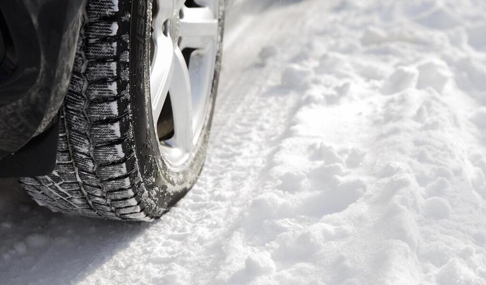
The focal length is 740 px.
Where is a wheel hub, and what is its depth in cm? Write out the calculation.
Pixel: (175, 27)
Edge pixels: (174, 44), (176, 11)
Size in pixels = √((176 - 174)² + (44 - 11)²) = 33 px
Physical size ≈ 5.0 cm
Depth = focal length · physical size / size in pixels = 740 · 5.0 / 33 = 112.1 cm
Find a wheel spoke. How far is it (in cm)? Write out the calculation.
Pixel: (182, 103)
Edge pixels: (177, 47), (184, 149)
Size in pixels = √((184 - 177)² + (149 - 47)²) = 102 px
Physical size ≈ 16.2 cm
Depth = focal length · physical size / size in pixels = 740 · 16.2 / 102 = 117.5 cm
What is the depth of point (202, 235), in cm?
108.8
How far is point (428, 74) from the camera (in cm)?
148.9
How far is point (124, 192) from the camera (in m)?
0.983
